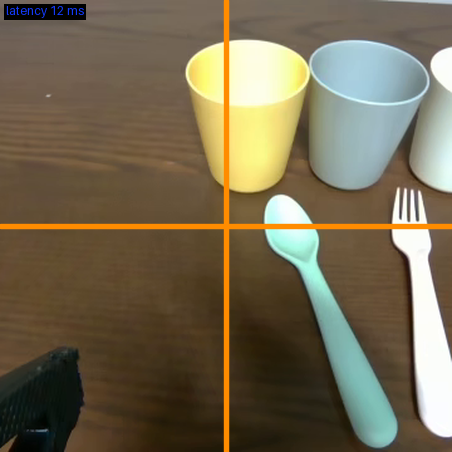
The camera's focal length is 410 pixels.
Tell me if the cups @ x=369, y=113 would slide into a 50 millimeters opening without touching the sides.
No.
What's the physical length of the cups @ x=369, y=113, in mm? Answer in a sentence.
End to end, the cups @ x=369, y=113 spans about 100 millimeters.
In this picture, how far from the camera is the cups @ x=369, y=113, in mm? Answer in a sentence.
From where the picture was taken, the cups @ x=369, y=113 is about 241 millimeters away.
